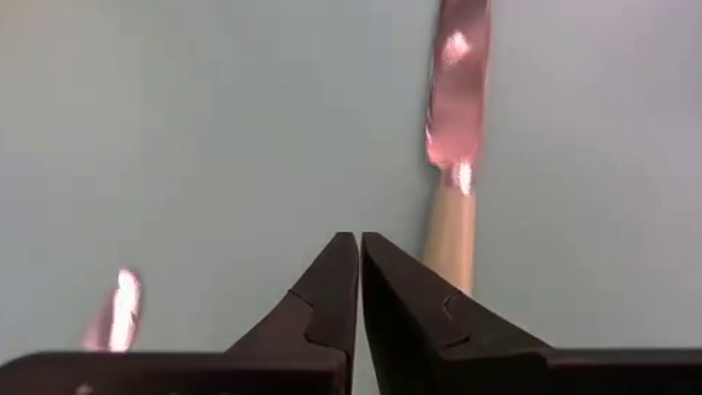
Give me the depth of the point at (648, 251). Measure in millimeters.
Around 141 mm.
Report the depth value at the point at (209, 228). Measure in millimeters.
Around 163 mm.
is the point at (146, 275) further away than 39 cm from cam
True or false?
False.
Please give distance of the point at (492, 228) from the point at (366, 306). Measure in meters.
Around 0.068 m.
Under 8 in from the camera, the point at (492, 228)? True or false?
True.
